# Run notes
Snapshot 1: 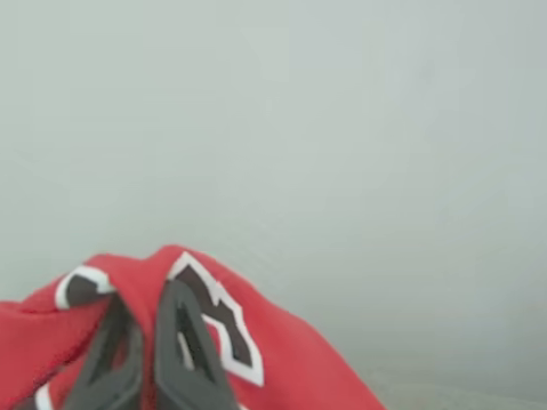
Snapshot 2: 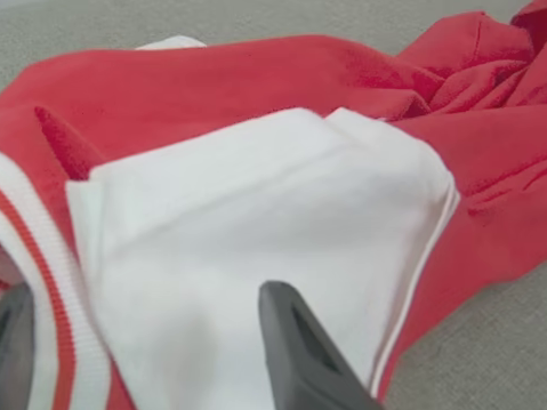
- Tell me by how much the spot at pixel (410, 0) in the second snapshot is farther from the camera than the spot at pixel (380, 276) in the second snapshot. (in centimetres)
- The spot at pixel (410, 0) in the second snapshot sits deeper in the scene than the spot at pixel (380, 276) in the second snapshot, by 24.6 cm.
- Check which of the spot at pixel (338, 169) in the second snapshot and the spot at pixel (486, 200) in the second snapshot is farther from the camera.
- Of the spot at pixel (338, 169) in the second snapshot and the spot at pixel (486, 200) in the second snapshot, the one farther from the camera is the spot at pixel (486, 200) in the second snapshot.
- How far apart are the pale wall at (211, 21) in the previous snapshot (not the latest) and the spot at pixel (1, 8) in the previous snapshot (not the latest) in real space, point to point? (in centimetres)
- The distance from the pale wall at (211, 21) in the previous snapshot (not the latest) to the spot at pixel (1, 8) in the previous snapshot (not the latest) is 14.3 cm.
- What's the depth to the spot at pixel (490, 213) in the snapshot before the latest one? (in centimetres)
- The estimated depth of the spot at pixel (490, 213) in the snapshot before the latest one from the camera is 42.8 cm.
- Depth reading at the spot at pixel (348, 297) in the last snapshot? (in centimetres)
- The depth of the spot at pixel (348, 297) in the last snapshot is 16.6 cm.
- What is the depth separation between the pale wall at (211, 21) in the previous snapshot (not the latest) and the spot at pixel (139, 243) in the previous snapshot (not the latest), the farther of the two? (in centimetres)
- Taking the pale wall at (211, 21) in the previous snapshot (not the latest) as the reference, the spot at pixel (139, 243) in the previous snapshot (not the latest) is farther away by 7.0 cm.
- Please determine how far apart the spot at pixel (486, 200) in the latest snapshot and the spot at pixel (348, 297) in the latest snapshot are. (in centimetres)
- As the crow flies, the spot at pixel (486, 200) in the latest snapshot to the spot at pixel (348, 297) in the latest snapshot is 8.9 cm.
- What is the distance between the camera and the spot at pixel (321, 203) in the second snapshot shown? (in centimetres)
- In camera coordinates, the spot at pixel (321, 203) in the second snapshot shown has a depth of 15.9 cm.
